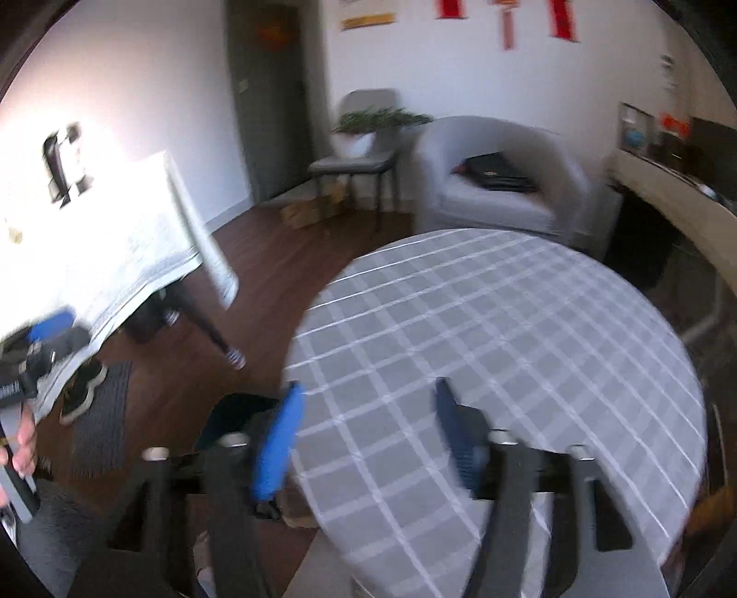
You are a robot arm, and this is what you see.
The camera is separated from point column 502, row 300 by 28.6 cm.
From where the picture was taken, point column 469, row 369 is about 22.3 cm away.
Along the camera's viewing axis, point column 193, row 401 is 80.0 cm out.
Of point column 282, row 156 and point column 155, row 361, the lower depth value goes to point column 155, row 361.
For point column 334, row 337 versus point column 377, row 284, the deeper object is point column 377, row 284.
